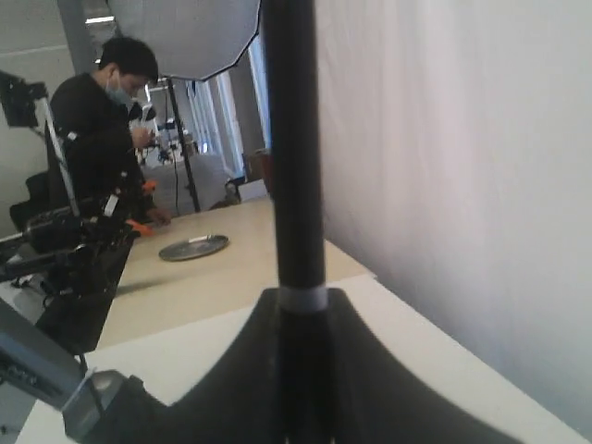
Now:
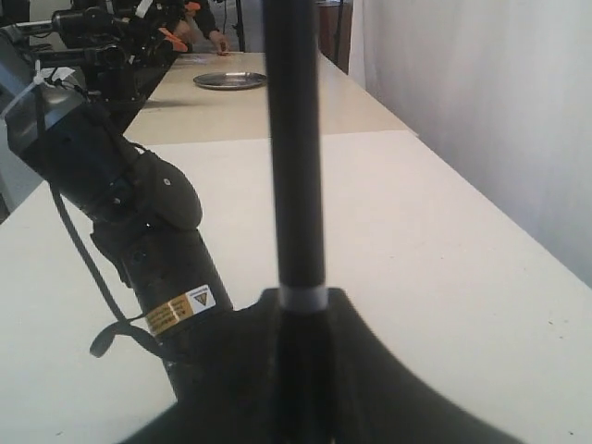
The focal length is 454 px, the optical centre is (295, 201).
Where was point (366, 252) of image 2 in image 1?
hidden
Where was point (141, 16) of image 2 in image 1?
[109, 214]
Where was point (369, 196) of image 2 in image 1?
hidden
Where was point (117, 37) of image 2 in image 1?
[85, 235]
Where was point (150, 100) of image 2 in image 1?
[120, 286]
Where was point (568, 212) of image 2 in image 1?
[519, 340]
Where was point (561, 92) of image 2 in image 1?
[481, 239]
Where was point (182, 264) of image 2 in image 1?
out of view
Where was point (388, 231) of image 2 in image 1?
hidden
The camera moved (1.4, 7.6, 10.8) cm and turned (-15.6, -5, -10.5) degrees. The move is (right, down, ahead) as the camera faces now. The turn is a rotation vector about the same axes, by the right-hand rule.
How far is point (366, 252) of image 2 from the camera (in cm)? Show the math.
In image 1: hidden, so can't triangulate
Estimated depth ≈ 59.4 cm
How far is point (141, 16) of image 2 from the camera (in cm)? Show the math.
In image 1: (109, 214)
Lens distortion: small
Without the rotation = (109, 214) rotated by (15.6, 5, 10.5) degrees = (160, 59)
Disparity in y = 59 - 16 = 43 px
Pixels from centre = 59 - 201 = -142 px
Depth = (focal length × move down - pixels from centre × move ahead) / disparity = (454 × 7.6 - (-142) × 10.8) / 43 = (3450.4 - (-1533.6)) / 43 = 4984 / 43 = 115.9 cm
